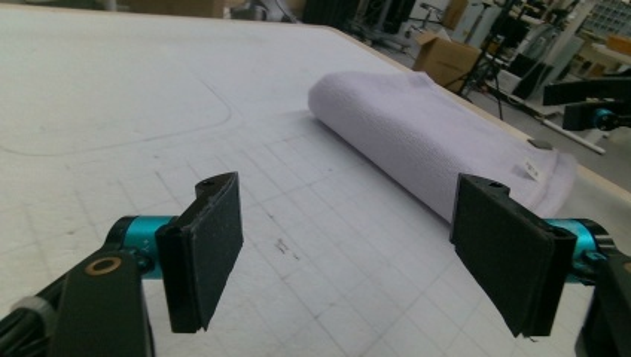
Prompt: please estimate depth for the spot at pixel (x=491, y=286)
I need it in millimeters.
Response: 79 millimeters

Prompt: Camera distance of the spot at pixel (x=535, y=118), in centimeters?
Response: 282.9 centimeters

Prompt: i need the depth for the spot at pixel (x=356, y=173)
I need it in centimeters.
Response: 24.4 centimeters

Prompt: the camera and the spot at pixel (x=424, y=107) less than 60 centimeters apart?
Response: yep

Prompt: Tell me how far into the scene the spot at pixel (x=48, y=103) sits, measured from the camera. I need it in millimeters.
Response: 206 millimeters

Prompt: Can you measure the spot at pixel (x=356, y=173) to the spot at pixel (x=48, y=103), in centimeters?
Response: 21.1 centimeters

